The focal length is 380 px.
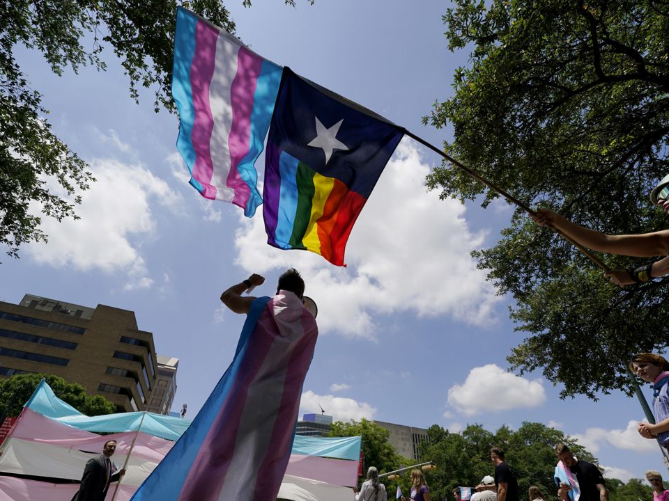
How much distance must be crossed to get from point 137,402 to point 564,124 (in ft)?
233

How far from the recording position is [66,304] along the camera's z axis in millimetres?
65560

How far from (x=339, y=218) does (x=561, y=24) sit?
6880mm

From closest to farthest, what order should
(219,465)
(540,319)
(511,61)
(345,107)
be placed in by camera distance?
(219,465) < (345,107) < (511,61) < (540,319)

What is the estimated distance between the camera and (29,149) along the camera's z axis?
947 cm

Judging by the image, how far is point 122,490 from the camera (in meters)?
8.33

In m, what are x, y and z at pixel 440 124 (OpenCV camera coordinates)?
(2.56, -3.08, 9.27)

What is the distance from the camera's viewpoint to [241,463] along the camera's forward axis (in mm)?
1998

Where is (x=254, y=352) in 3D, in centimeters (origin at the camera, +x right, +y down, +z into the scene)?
(-49, 61, 226)

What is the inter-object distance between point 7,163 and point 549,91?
1281cm

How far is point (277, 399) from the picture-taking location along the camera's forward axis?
86.2 inches

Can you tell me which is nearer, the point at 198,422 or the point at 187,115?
the point at 198,422

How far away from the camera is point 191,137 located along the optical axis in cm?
431

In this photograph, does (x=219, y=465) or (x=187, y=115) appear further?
(x=187, y=115)

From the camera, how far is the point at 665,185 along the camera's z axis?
7.70ft

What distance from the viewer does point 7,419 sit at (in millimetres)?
11032

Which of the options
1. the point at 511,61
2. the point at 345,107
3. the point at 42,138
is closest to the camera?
the point at 345,107

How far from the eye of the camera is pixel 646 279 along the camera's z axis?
7.71ft

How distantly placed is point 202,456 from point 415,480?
900 centimetres

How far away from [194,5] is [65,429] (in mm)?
10295

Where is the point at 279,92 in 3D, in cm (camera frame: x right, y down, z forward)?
(-59, -169, 403)

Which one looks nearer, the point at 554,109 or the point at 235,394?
the point at 235,394

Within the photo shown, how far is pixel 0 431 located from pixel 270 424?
1270 cm
